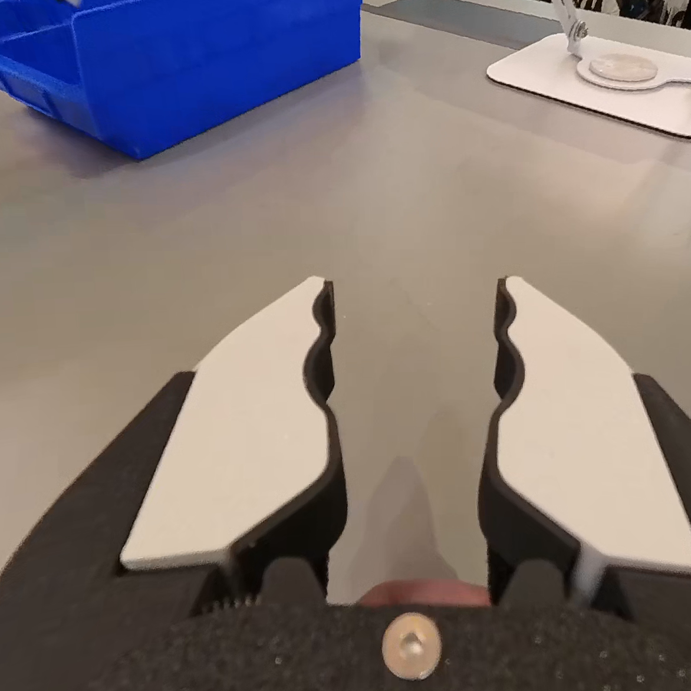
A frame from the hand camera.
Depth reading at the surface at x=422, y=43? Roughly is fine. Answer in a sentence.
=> The surface at x=422, y=43 has a depth from the camera of 0.52 m.
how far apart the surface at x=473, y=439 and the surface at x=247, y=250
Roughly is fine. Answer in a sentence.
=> From the surface at x=473, y=439 to the surface at x=247, y=250 it is 0.18 m.
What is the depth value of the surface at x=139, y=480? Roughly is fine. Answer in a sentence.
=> The camera sees the surface at x=139, y=480 at a depth of 0.08 m.
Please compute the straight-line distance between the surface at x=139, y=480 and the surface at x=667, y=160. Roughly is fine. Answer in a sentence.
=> The distance from the surface at x=139, y=480 to the surface at x=667, y=160 is 0.39 m.
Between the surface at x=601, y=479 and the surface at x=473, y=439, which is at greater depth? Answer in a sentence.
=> Out of the surface at x=601, y=479 and the surface at x=473, y=439, the one further from the camera is the surface at x=473, y=439.
